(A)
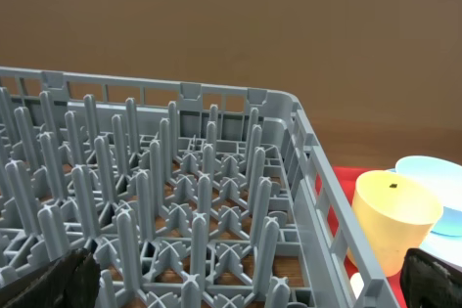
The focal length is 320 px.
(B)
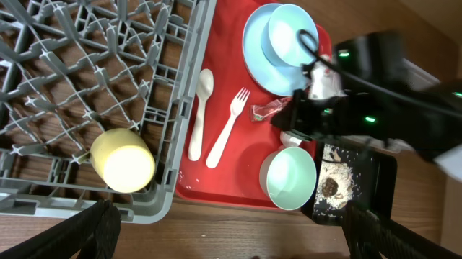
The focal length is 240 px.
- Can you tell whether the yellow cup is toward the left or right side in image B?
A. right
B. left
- B
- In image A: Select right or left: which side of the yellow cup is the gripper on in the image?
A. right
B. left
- B
